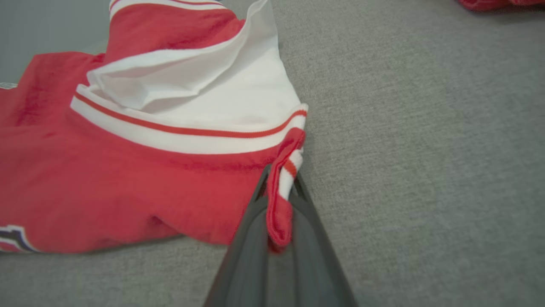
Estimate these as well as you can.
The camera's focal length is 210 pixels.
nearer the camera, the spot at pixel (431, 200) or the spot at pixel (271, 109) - the spot at pixel (431, 200)
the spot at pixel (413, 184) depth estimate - 9.3 cm
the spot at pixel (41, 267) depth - 11.1 cm
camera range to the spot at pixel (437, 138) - 10.2 cm
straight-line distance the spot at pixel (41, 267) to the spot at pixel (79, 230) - 4.6 cm
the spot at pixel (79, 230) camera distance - 9.9 cm
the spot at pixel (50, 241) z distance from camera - 10.0 cm
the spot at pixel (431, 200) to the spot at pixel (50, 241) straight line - 18.3 cm
